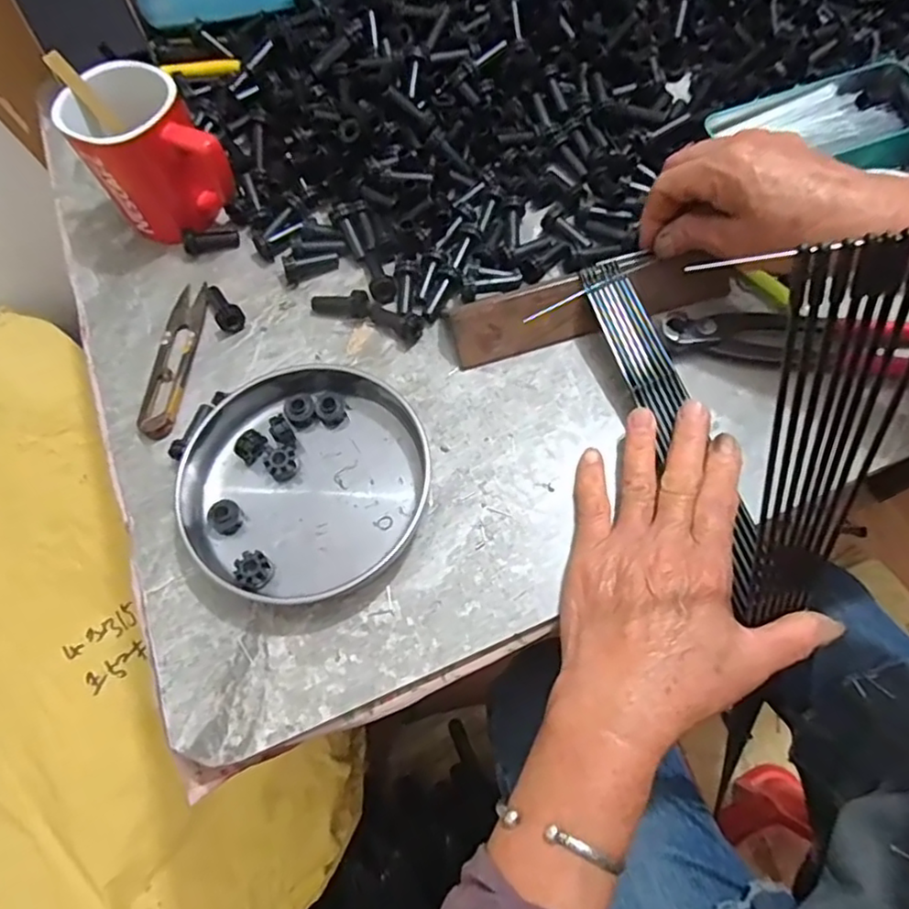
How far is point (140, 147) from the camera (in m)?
0.385
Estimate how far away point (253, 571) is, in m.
0.341
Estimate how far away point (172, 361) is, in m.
0.400
